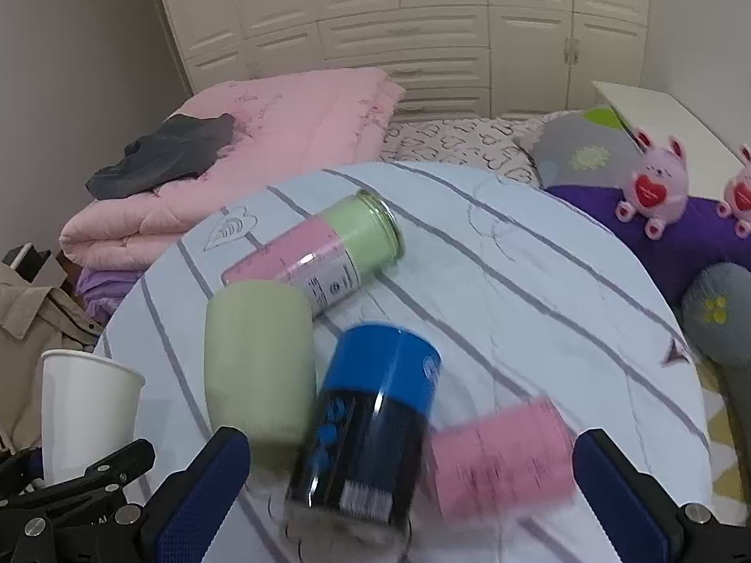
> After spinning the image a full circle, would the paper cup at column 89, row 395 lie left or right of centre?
Left.
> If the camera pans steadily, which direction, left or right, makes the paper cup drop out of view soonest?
Right.
